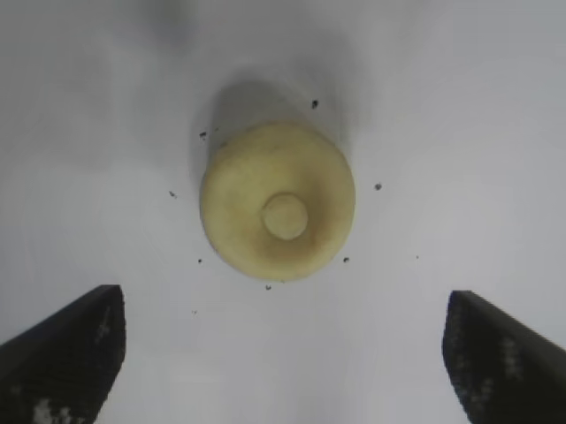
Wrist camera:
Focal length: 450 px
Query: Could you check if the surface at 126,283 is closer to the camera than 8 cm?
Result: No.
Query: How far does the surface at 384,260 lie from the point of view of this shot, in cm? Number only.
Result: 18.8
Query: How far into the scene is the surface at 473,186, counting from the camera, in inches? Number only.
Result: 7.0
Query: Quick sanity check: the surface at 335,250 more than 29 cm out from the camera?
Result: No.
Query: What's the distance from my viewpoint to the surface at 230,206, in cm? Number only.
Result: 15.4
